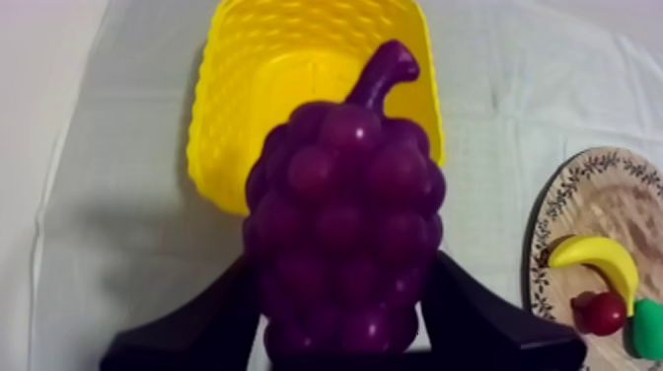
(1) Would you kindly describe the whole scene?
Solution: A bunch of purple toy grapes is between the dark fingers of a gripper, in front of a yellow basket on a white cloth. To the right, a wooden board with a decorated rim holds a toy banana, a small red fruit and a green item.
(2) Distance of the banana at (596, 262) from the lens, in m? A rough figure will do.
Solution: 0.35 m
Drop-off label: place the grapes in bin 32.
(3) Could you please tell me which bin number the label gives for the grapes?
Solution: Bin 32.
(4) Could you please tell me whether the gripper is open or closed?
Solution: The gripper is partly open, with its fingers on either side of the purple toy grapes.
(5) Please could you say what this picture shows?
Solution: It shows a close view of purple toy grapes at a gripper, with a yellow basket behind them and a board of toy fruit to the right.
